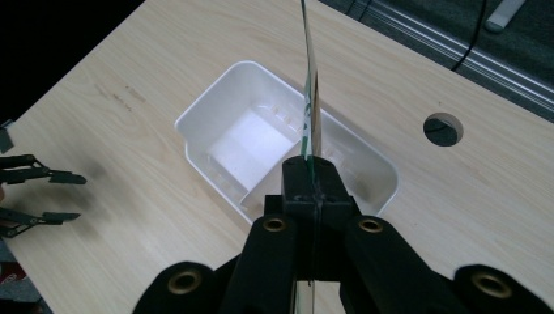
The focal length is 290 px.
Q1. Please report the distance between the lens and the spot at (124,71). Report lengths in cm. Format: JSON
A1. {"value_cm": 48.1}

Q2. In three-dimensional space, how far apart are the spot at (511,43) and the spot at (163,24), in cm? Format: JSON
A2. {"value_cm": 125.5}

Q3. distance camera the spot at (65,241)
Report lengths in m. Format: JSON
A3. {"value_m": 0.405}

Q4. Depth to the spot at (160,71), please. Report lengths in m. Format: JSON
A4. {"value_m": 0.469}

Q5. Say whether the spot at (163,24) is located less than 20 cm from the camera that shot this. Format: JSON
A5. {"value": false}

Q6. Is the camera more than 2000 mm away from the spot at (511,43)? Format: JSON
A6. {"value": false}

